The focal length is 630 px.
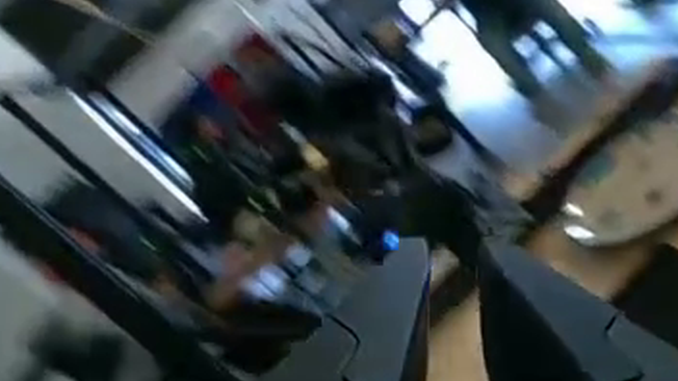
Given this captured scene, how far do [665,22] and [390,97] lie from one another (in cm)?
317.6

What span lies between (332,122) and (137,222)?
2.698m

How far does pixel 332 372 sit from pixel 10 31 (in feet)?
14.281

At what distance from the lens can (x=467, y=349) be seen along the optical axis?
73.7 centimetres

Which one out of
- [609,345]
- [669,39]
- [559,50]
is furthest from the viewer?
[559,50]

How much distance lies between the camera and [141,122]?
377.1cm

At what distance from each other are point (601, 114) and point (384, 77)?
1.445 feet

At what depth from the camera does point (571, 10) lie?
3539mm

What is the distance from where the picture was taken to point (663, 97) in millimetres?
785

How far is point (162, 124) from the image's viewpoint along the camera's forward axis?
11.934ft

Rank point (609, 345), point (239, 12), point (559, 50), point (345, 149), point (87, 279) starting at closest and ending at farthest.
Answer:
point (609, 345) < point (345, 149) < point (87, 279) < point (559, 50) < point (239, 12)

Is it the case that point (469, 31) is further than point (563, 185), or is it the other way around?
point (469, 31)

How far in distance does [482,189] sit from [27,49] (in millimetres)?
3755

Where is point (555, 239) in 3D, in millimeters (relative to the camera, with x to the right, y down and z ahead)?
(269, 61, 757)

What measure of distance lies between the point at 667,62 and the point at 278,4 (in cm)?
340.4

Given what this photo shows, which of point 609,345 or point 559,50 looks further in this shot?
point 559,50

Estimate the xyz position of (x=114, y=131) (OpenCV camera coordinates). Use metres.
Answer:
(-1.209, -0.325, 3.576)

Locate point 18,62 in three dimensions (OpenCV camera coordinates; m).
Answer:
(-1.769, -0.718, 3.682)

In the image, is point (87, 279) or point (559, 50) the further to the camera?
point (559, 50)

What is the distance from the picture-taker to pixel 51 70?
391.7cm

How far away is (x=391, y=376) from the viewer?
63mm

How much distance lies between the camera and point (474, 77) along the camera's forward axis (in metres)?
3.780

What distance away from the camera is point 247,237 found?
100.90 inches
